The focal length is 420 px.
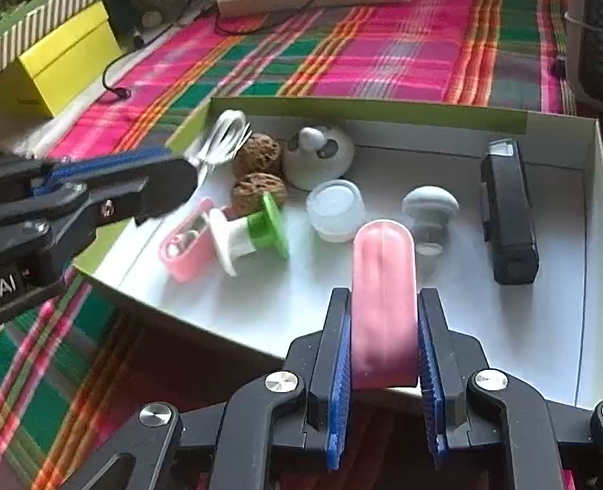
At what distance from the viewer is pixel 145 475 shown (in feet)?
0.195

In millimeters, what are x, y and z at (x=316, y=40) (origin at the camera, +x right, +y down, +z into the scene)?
(9, -189, 355)

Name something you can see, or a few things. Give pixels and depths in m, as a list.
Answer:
- green-and-white spool (255, 234): 0.193 m
- small white jar (337, 207): 0.195 m
- white round gadget (319, 150): 0.221 m
- grey knob (428, 210): 0.177 m
- pink clip (184, 244): 0.217 m
- rounded pink case (383, 285): 0.109 m

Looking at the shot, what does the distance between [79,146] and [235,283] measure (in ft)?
0.899

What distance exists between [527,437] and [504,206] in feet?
0.390

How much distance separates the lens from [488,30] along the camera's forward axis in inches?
11.74

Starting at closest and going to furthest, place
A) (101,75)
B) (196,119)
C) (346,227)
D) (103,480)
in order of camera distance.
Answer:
(103,480) < (346,227) < (196,119) < (101,75)

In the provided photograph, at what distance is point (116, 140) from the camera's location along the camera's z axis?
34.8 cm

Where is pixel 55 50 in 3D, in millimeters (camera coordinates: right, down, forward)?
(-327, -227, 420)

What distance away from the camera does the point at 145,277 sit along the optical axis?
0.229 metres

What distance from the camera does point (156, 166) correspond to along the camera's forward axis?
13.5 centimetres

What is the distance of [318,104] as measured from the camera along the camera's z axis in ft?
0.756

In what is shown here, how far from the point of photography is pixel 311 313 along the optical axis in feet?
0.611

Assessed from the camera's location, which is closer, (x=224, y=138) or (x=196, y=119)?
(x=224, y=138)

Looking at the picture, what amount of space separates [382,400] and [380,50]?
0.278m

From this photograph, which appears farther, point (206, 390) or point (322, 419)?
point (206, 390)

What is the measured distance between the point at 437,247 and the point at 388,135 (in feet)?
0.262

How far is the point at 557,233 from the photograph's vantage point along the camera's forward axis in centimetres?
16.7
